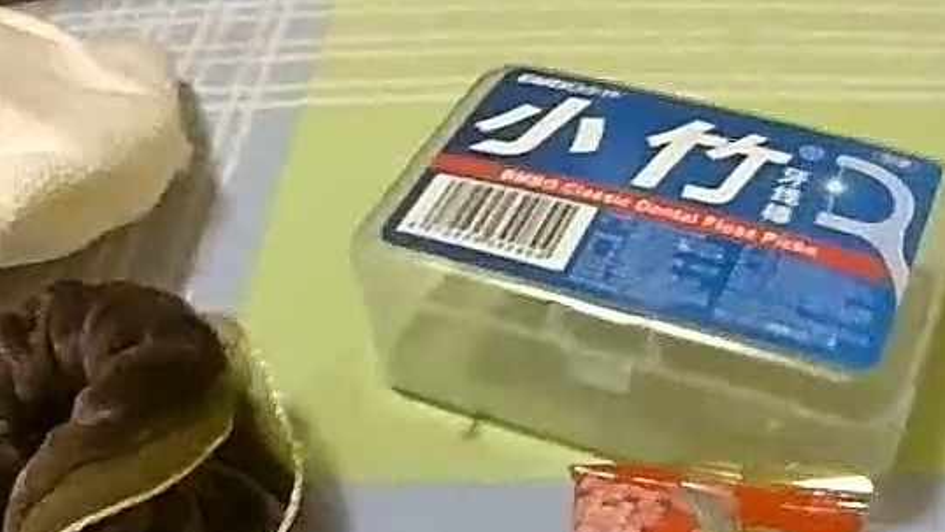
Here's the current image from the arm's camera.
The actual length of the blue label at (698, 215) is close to 7 centimeters.
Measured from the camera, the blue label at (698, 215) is 19 centimeters away.
